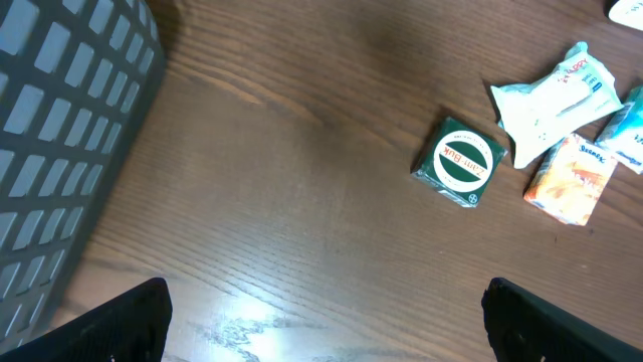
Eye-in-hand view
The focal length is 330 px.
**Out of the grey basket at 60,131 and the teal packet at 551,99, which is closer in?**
The grey basket

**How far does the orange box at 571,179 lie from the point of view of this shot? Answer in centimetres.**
Approx. 29.7cm

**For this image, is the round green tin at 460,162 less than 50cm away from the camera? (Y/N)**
Y

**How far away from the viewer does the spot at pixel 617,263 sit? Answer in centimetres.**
Approx. 32.3cm

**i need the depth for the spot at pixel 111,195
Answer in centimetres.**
Approx. 30.4cm

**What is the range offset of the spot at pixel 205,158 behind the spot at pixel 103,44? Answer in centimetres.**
Approx. 10.4cm

